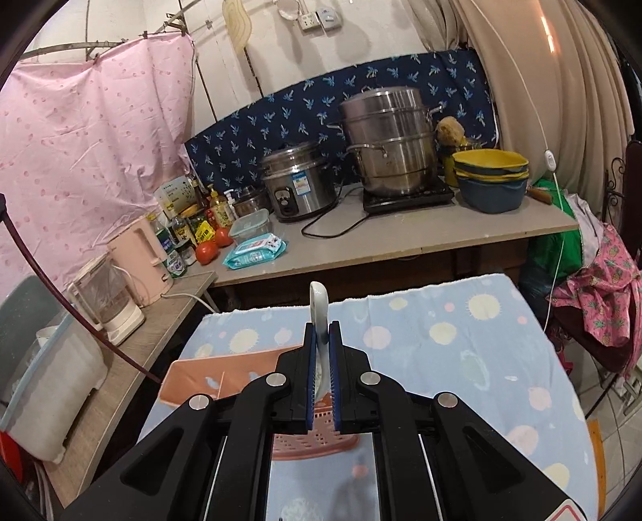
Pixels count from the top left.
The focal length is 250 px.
is the basket at (225, 371) further away than 97 mm from cam
A. Yes B. No

A. Yes

Give me the range from the camera to the rice cooker at (299, 180).
A. 790 mm B. 143 mm C. 447 mm D. 253 mm

A. 790 mm

What's the depth to point (312, 246)?
A. 477 mm B. 339 mm C. 673 mm D. 948 mm

C. 673 mm

The spotted tablecloth at (462, 341) and point (202, 150): how much farther off is the second one?
A. 728 mm B. 336 mm C. 1576 mm D. 3416 mm

A. 728 mm

Depth estimate for point (234, 392), please.
A. 91 mm B. 149 mm C. 396 mm D. 243 mm

D. 243 mm

